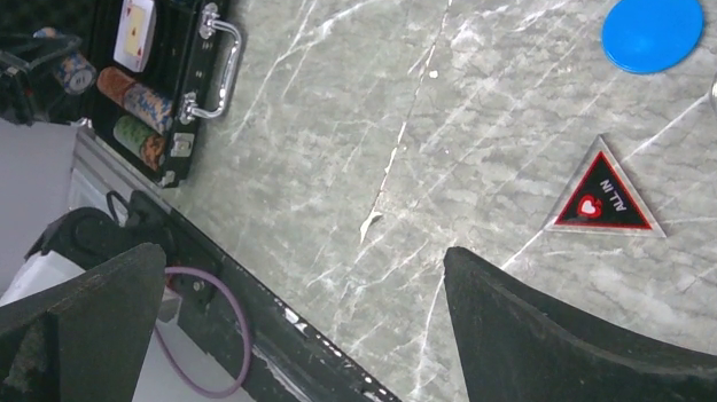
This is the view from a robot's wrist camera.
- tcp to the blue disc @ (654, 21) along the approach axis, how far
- It's 17.9cm.
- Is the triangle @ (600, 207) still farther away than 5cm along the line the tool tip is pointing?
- yes
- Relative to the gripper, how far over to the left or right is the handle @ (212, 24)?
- Probably 10.8cm left.
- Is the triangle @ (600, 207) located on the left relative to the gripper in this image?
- no
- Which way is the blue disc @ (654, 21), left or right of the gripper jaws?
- I'd say right.
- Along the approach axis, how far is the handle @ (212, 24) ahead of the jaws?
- 38.0cm more.
